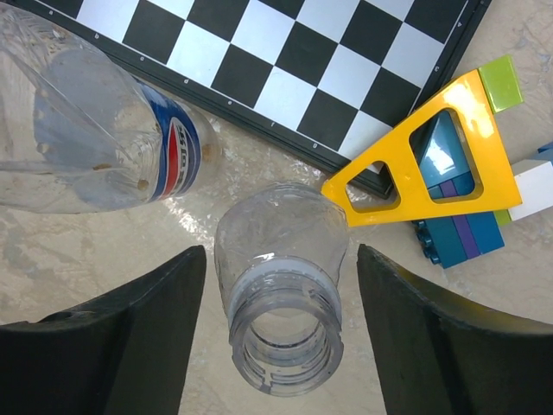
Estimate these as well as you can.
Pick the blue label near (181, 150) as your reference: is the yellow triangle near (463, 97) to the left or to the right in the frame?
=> Right.
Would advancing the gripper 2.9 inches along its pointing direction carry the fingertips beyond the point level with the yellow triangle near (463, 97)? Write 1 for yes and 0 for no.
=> 0
